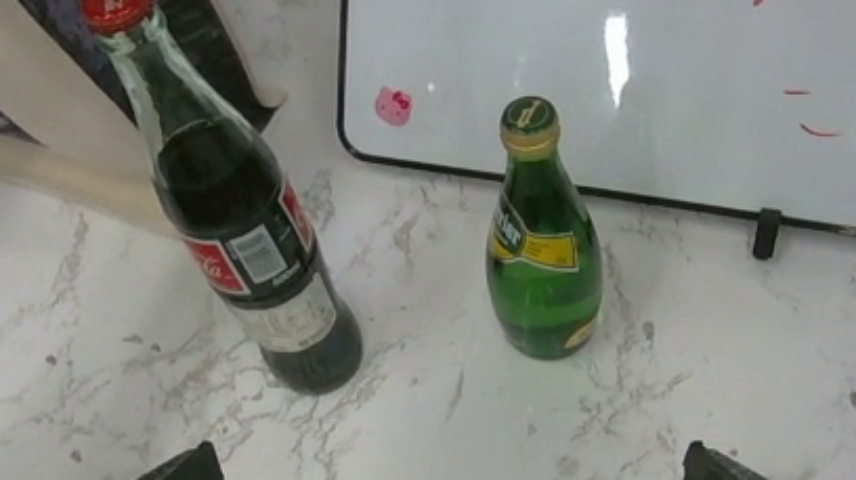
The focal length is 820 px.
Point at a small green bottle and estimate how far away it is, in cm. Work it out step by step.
Location: (542, 260)
Endpoints: (491, 228), (594, 228)
Size in pixels = 594 - 491 = 103 px
Real size ≈ 5.6 cm
Depth = focal length × real size / size in pixels = 820 × 5.6 / 103 = 44.6 cm
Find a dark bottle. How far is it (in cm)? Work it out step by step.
Location: (225, 195)
Endpoints: (168, 216), (271, 151)
Size in pixels = √((271 - 168)² + (216 - 151)²) = 122 px
Real size ≈ 5.8 cm
Depth = focal length × real size / size in pixels = 820 × 5.8 / 122 = 39.0 cm
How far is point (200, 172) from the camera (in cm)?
37.2
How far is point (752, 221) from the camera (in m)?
0.558
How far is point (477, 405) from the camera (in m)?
0.519
